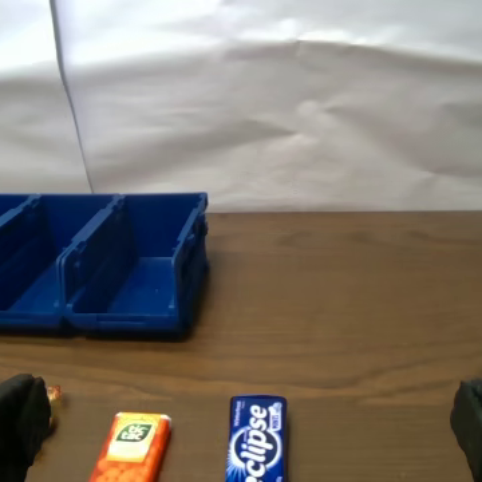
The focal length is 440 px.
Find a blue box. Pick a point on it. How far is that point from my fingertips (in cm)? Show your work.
Where the fingertips would meet: at (255, 379), depth: about 9.9 cm
Blue box: at (259, 410), depth: about 28.9 cm
Ahead = object depth - fingertip depth = 28.9 - 9.9 = 19.0 cm
Right of the fingertips: about 0.3 cm
Down from the fingertips: about 7.9 cm
Total distance = sqrt(ahead^2 + right^2 + down^2) = sqrt(19.0^2 + 0.3^2 + 7.9^2) = 20.6 cm
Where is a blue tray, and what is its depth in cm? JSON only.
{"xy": [38, 261], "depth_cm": 48.5}
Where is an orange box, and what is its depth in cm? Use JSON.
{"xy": [133, 449], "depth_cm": 27.4}
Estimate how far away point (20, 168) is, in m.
0.616
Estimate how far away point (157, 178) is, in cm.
61.0
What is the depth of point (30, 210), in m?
0.470
